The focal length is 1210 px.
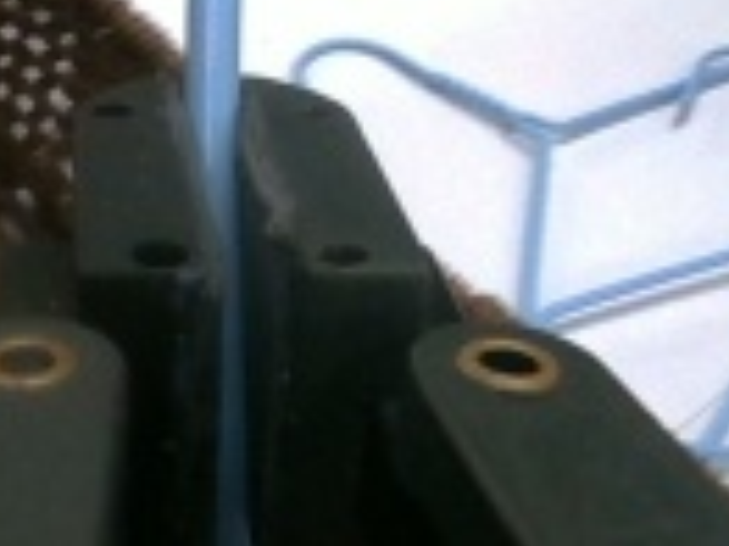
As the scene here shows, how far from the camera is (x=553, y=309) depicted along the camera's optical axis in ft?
1.379

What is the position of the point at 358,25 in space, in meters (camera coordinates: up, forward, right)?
(0.102, 0.507, -0.004)

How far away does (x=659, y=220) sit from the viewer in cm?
46.2

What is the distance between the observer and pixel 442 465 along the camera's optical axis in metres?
0.077

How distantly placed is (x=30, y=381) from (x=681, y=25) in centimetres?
50.6

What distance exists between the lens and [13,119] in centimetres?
36.9

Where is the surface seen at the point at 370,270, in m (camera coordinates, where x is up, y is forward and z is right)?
(0.000, 0.088, 0.000)

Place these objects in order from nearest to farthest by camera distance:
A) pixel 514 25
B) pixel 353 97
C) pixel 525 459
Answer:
1. pixel 525 459
2. pixel 353 97
3. pixel 514 25

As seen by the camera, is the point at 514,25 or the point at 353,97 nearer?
the point at 353,97

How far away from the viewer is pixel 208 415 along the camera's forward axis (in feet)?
0.295

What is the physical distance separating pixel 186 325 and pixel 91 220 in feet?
0.043

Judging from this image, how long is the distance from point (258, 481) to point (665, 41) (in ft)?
1.554

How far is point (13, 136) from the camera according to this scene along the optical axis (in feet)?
1.222

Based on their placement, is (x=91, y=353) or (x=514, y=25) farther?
(x=514, y=25)

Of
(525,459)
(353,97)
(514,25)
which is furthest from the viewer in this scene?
(514,25)

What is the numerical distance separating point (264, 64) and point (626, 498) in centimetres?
42.3

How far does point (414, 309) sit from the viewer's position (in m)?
0.089

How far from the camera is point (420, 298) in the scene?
89 millimetres

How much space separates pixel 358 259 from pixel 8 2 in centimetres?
28.3

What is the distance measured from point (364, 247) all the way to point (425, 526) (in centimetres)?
2.1

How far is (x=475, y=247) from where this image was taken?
1.426 ft

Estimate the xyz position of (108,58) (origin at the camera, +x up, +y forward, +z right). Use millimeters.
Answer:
(57, 317, -68)
